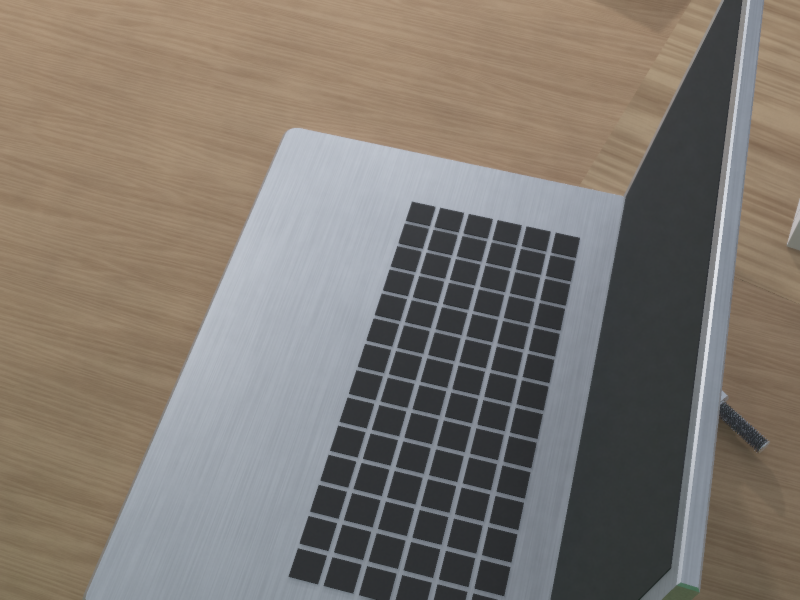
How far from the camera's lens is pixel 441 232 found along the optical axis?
0.721 metres

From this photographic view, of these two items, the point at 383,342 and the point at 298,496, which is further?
the point at 383,342

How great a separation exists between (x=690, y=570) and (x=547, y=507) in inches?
9.62

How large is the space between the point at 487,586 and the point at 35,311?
0.323 meters

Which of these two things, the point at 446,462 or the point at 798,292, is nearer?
the point at 446,462

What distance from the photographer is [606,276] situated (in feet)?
2.316

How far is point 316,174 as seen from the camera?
74.8 cm

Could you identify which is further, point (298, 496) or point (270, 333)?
point (270, 333)

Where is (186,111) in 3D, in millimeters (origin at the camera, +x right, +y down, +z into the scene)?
(-150, -132, 794)

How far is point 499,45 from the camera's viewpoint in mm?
841

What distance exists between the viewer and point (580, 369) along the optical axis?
2.187 ft

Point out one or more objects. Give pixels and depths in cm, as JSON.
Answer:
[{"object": "laptop", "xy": [456, 375], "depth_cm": 66.1}]

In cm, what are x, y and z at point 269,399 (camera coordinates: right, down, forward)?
(-7.5, 5.7, 64.9)

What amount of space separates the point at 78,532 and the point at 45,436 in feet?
0.212

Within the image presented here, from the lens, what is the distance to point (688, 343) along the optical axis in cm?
44.9

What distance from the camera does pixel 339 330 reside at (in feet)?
2.224

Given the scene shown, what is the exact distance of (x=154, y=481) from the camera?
61.8 cm

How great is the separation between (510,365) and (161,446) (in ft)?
0.675
